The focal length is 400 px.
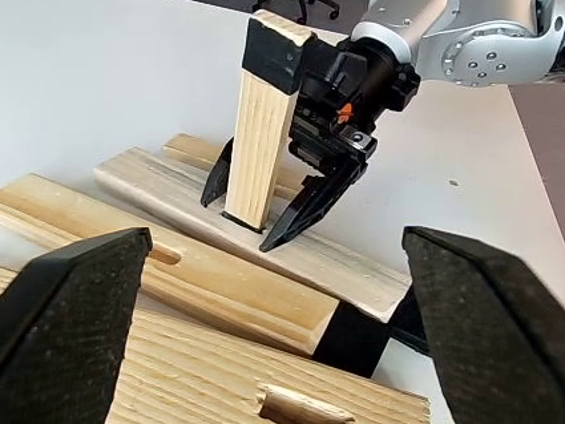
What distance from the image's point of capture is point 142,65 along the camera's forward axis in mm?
418

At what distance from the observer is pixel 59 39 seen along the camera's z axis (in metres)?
0.433

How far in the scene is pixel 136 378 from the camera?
0.552 ft

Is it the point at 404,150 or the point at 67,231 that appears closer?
the point at 67,231

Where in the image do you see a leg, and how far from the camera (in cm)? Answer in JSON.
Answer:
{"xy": [348, 265], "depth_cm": 24.9}

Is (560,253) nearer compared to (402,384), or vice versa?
(402,384)

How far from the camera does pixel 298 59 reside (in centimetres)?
19.1

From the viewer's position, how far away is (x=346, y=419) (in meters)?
0.173

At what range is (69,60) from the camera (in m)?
0.404

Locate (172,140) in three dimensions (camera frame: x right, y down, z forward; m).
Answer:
(-0.087, -0.057, 0.314)

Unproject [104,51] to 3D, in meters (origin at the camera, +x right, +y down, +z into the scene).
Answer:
(-0.194, -0.175, 0.430)

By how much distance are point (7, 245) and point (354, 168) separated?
21.0 centimetres

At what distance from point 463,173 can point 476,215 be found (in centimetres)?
5.7

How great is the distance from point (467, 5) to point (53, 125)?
318 millimetres

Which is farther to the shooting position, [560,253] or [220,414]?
[560,253]

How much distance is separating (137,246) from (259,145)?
0.141 m

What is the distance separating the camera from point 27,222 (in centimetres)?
22.4

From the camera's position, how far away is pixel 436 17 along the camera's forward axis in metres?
0.267
